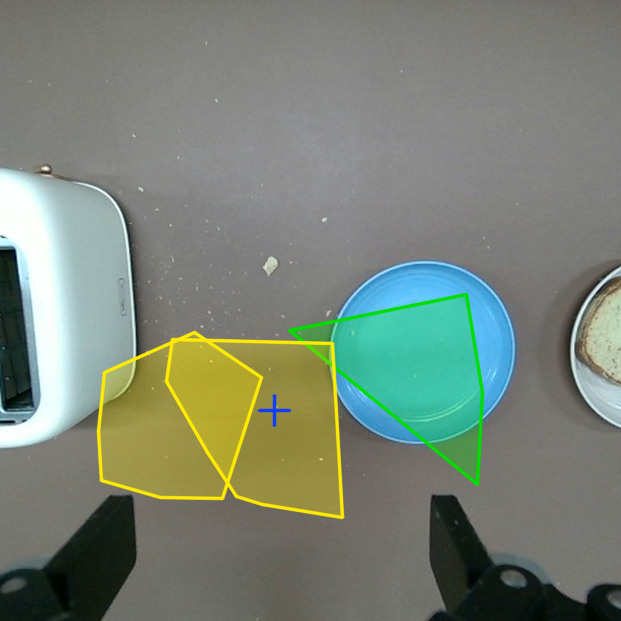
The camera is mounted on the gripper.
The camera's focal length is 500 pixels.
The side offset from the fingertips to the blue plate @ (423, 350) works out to 12.7 centimetres to the right.
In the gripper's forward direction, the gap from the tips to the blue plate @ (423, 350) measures 38.7 centimetres.
